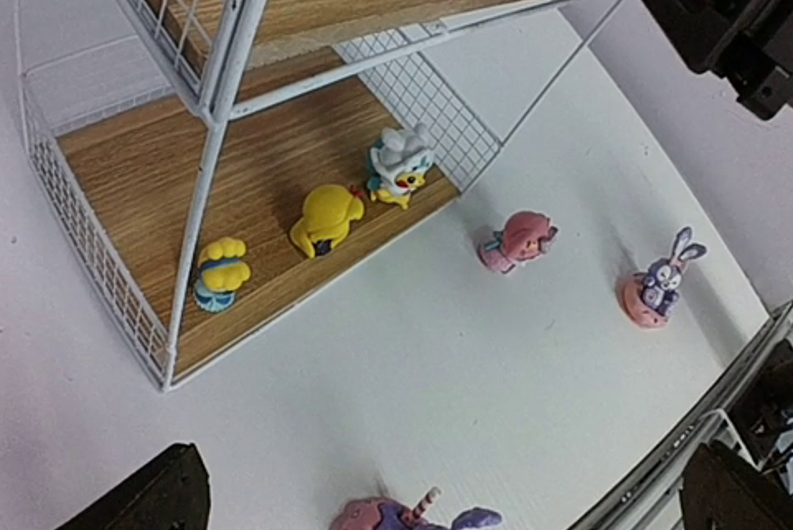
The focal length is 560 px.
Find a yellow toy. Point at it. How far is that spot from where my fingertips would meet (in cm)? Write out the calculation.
Where the fingertips would meet: at (445, 484), depth ≈ 9.3 cm
Yellow toy: at (333, 205), depth ≈ 35.3 cm
Ahead = object depth − fingertip depth = 35.3 − 9.3 = 26.0 cm
Right of the fingertips ≈ -7.2 cm
Down from the fingertips ≈ -4.6 cm
Straight-line distance = √(ahead² + right² + down²) = √(26.0² + (-7.2)² + (-4.6)²) = 27.4 cm
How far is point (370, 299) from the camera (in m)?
0.401
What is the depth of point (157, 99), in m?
0.389
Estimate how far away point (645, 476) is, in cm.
42.0
